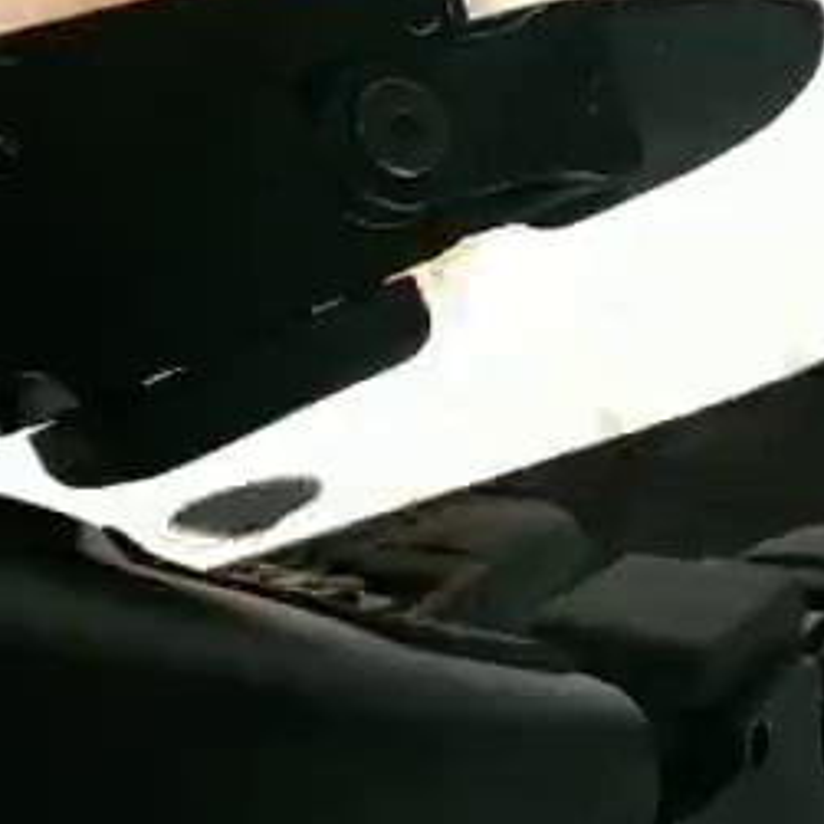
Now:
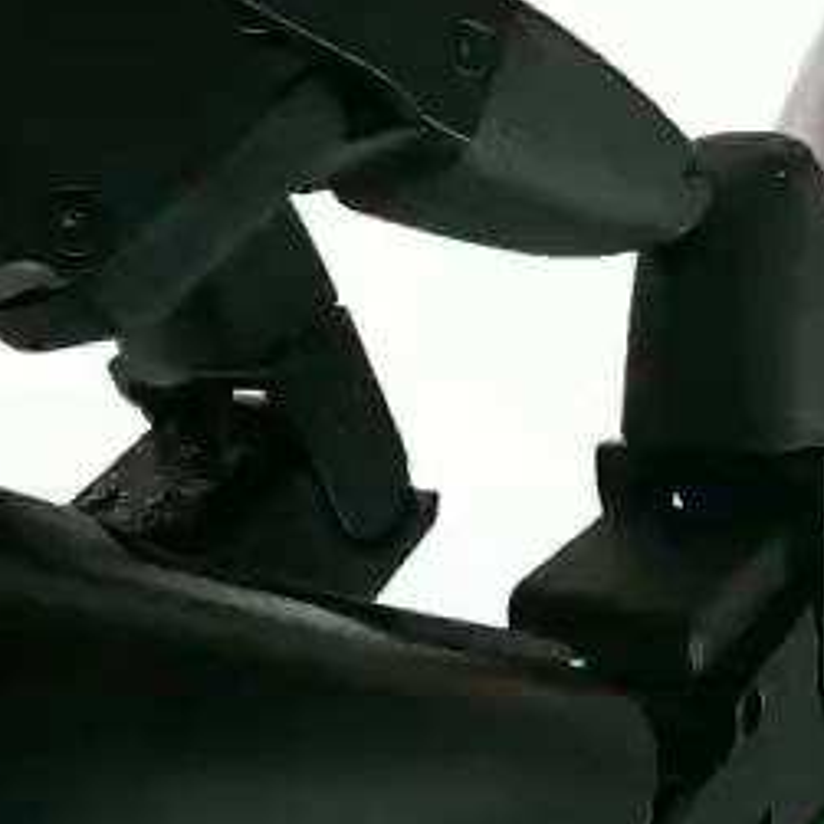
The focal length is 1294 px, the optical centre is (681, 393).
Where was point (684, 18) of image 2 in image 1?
out of view
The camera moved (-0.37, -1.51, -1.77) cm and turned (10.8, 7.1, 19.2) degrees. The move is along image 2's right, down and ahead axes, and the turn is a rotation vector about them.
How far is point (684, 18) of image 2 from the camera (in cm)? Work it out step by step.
Same point in image 1: out of view, so can't triangulate
Estimated depth ≈ 24.7 cm
